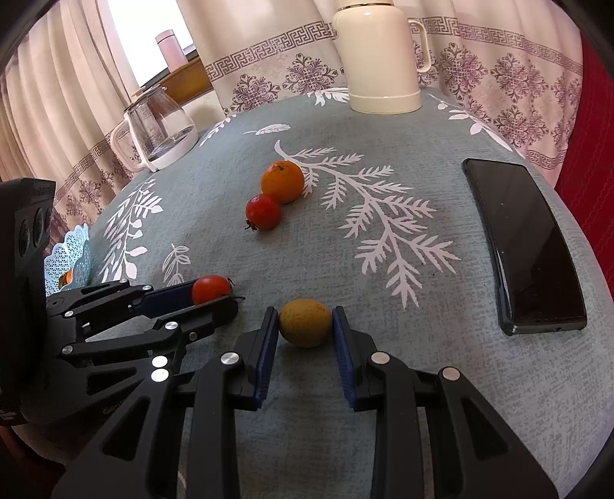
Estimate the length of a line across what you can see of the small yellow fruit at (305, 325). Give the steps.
True span ≈ 2.6 cm
Edges: (305, 298), (305, 348)
Span in the image = 348 − 298 = 50 px
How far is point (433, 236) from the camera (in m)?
0.142
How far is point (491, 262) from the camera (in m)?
0.116
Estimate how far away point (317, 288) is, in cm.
14.3
